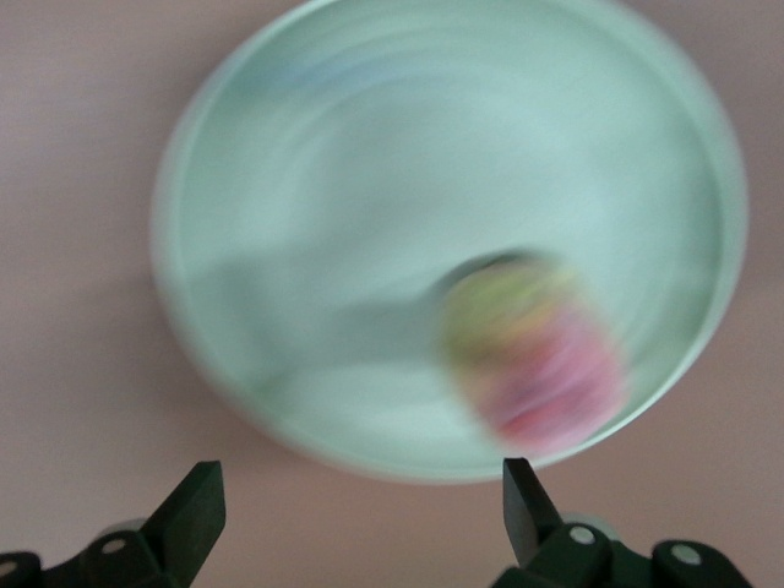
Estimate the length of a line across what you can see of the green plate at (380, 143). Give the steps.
Real span ≈ 26.1 cm
Opposite edges: (154, 240), (744, 240)
Span in pixels = 744 - 154 = 590 px
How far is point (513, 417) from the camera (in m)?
0.18
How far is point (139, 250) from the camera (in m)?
0.23
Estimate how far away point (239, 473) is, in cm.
31.0
